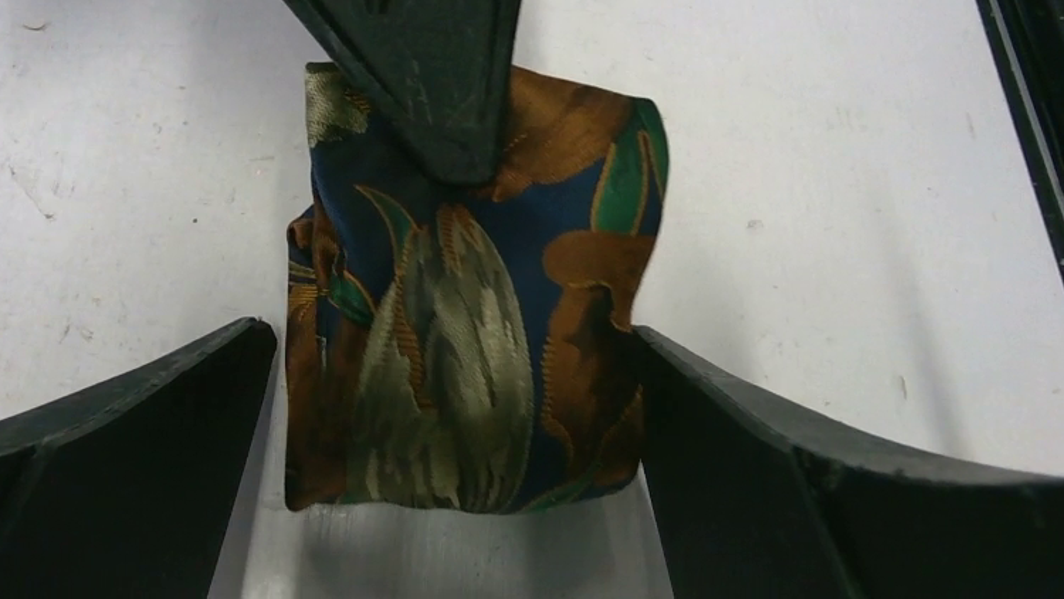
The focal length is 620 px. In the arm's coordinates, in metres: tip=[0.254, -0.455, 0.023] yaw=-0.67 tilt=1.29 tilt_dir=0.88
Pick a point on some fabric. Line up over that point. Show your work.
Fabric: pixel (466, 408)
Going straight down, the gripper lands at: (443, 335)
Gap right in the image ≈ 0.003 m
Gap up in the image ≈ -0.025 m
Image right, in the arm's axes = (cos(yaw), sin(yaw)) = (cos(-0.67), sin(-0.67)) = (0.784, -0.621)
Image up, in the arm's axes = (-sin(yaw), cos(yaw)) = (0.621, 0.784)
Move = gap right × image right + gap up × image up = 0.003 × (0.784, -0.621) + (-0.025) × (0.621, 0.784) = (-0.013, -0.021) m
Target = tip + move = (0.254, -0.455) + (-0.013, -0.021) = (0.241, -0.476) m
Distance to move = √((-0.013)² + (-0.021)²) = 0.025 m
Lined up before moving (within 0.02 m)? 0.025 ≥ 0.02, so no
